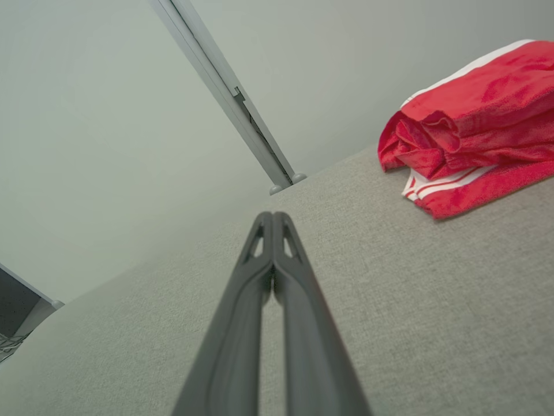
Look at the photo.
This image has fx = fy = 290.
Looking at point (108, 362) and point (231, 51), what sits nearer the lens is point (108, 362).
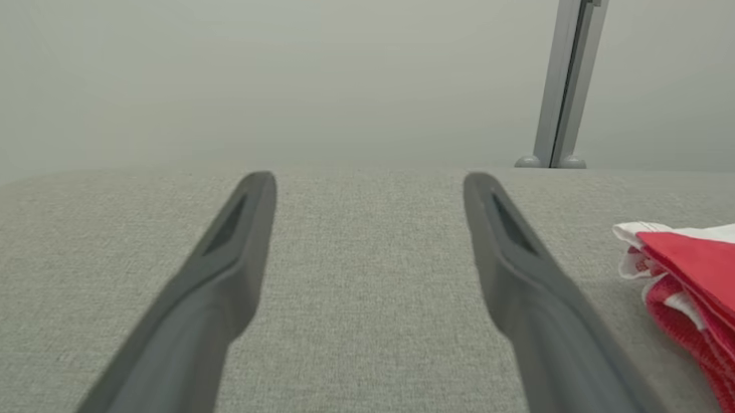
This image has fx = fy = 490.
Looking at point (148, 388) and point (63, 107), what sits nearer the lens is point (148, 388).
